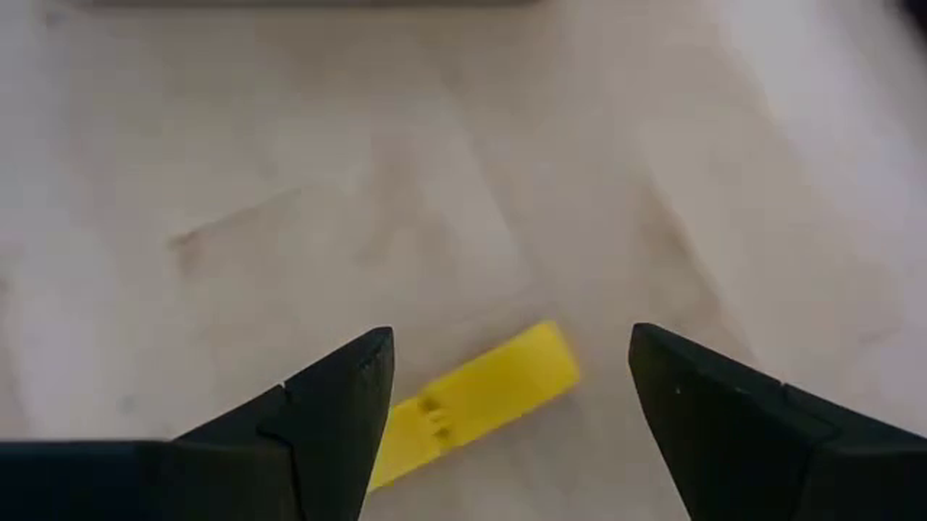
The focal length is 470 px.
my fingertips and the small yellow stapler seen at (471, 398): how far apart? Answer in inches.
0.8 inches.
